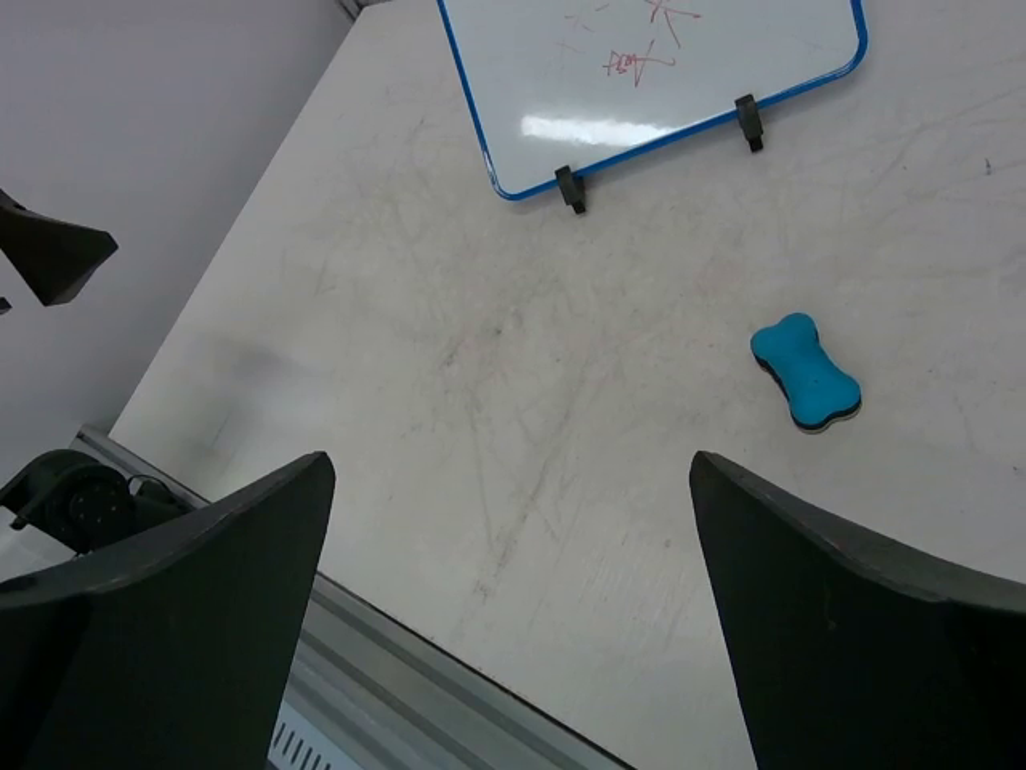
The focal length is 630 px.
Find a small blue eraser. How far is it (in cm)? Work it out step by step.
Location: (821, 393)
Opposite edges: (777, 324), (837, 420)
Apparent size = √((837 - 777)² + (420 - 324)²) = 113 px
Actual size ≈ 7.0 cm
Distance = focal length · actual size / apparent size = 630 · 7.0 / 113 = 39.0 cm
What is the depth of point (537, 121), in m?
0.526
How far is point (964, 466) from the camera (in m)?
0.335
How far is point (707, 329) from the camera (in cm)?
43.9
